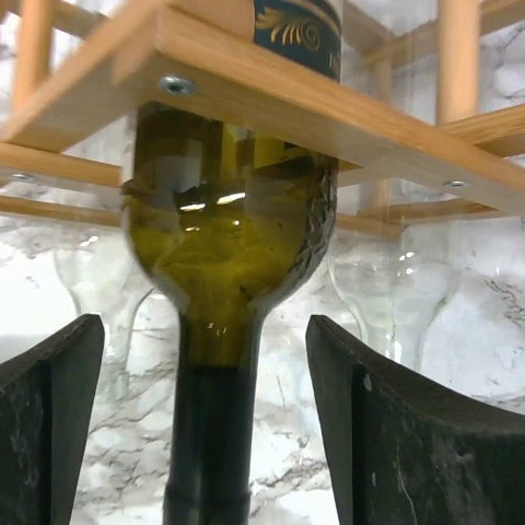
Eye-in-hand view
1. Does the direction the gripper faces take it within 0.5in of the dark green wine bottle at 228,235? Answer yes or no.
No
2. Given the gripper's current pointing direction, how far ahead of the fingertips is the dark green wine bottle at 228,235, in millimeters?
15mm
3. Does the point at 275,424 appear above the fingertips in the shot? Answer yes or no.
No
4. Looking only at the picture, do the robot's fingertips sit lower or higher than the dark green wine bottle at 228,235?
Lower
